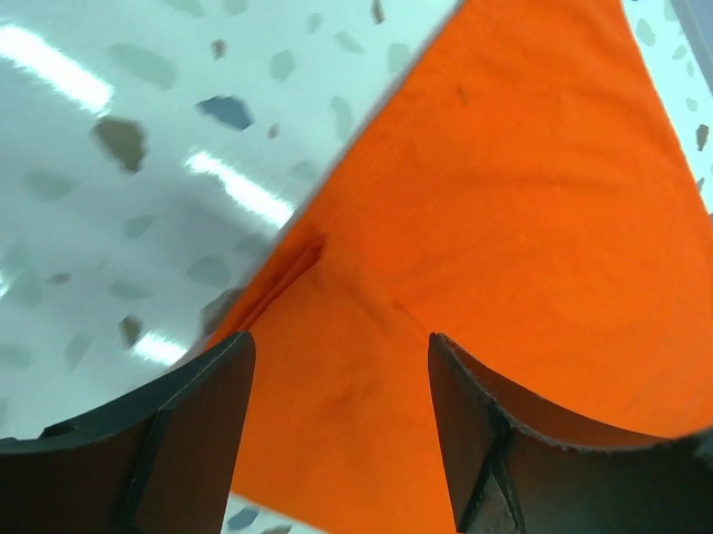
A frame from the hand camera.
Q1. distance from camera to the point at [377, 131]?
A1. 194 mm

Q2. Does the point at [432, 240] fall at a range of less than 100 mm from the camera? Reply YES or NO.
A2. NO

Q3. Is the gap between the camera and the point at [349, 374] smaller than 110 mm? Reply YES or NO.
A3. NO

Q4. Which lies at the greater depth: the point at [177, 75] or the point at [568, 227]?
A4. the point at [568, 227]

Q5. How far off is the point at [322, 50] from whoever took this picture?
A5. 174 mm

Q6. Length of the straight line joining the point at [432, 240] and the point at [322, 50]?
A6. 102 mm

